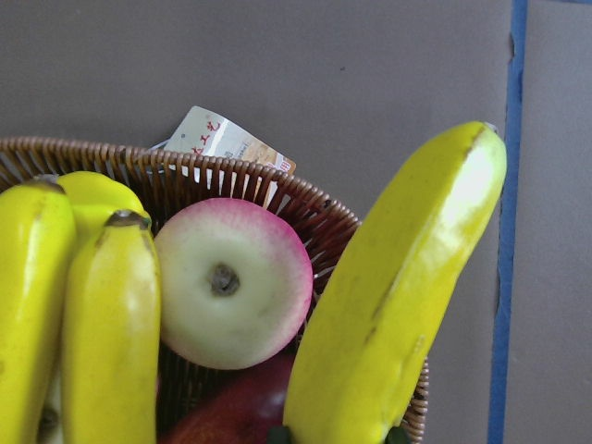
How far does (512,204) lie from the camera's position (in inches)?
10.49

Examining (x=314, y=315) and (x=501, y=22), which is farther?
(x=501, y=22)

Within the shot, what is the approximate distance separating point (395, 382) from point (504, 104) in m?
0.221

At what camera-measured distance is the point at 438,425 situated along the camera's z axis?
10.28 inches

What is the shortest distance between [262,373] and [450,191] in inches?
5.24

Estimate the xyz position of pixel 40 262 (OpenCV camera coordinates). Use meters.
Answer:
(-0.093, 0.015, 0.154)

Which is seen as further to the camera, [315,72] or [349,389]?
[315,72]

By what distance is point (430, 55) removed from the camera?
26.6cm

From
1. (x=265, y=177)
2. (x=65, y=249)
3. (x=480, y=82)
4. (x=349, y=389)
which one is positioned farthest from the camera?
(x=480, y=82)

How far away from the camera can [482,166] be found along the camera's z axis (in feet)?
0.402

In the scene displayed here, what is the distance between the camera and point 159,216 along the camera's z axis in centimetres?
24.1

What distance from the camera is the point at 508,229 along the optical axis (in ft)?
0.873

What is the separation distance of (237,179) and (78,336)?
105 millimetres

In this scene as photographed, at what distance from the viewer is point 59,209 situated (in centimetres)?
16.4

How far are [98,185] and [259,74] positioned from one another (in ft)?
0.382

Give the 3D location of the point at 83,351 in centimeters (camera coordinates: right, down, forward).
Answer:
(-7.6, 4.6, 15.2)

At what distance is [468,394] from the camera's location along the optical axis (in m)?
0.262

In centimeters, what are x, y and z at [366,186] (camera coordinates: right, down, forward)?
(4.3, -2.1, 26.3)

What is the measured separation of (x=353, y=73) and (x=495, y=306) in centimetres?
16.9

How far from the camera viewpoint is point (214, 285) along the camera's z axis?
0.175 m

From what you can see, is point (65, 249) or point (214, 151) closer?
point (65, 249)

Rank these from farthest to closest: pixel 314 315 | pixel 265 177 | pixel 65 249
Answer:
pixel 265 177, pixel 65 249, pixel 314 315

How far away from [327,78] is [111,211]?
150mm
